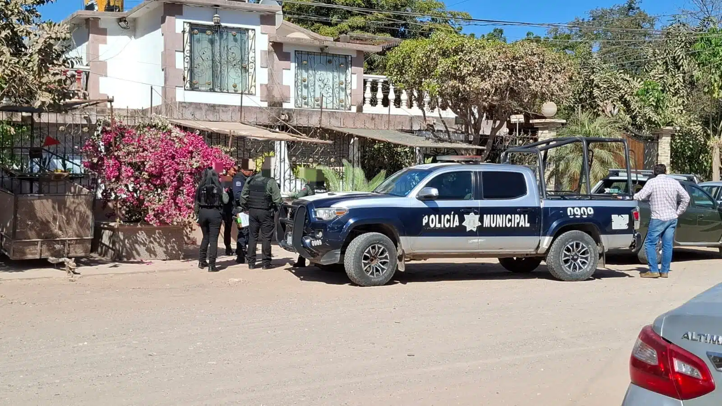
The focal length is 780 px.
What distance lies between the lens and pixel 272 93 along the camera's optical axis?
61.2 feet

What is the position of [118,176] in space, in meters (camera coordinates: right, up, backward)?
(-3.97, 0.44, -12.76)

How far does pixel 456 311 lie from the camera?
9.40 m

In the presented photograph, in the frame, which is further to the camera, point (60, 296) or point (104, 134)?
point (104, 134)

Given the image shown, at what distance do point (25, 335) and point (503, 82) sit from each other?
1249cm

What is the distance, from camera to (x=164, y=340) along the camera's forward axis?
299 inches

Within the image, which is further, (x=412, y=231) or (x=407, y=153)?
(x=407, y=153)

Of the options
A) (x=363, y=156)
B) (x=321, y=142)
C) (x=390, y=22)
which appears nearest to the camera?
(x=321, y=142)

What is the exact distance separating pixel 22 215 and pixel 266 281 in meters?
3.82

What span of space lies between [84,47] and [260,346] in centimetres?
1489

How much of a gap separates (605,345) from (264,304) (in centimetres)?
412

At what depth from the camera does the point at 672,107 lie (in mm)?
26047

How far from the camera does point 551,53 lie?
60.6 ft

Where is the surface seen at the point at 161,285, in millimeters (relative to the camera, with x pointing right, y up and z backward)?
(-2851, -1182, -11109)

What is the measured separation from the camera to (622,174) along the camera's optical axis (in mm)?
15914

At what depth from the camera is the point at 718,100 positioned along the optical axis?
98.4 ft

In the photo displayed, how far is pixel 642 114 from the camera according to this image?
982 inches

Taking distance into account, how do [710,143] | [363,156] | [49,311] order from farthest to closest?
[710,143] > [363,156] > [49,311]

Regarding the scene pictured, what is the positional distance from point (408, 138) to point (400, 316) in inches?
395

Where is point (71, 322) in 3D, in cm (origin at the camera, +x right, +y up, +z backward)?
(-314, -130, -845)

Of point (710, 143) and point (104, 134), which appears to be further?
point (710, 143)

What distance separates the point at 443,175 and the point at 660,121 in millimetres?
15655

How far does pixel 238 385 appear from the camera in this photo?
6.11 meters
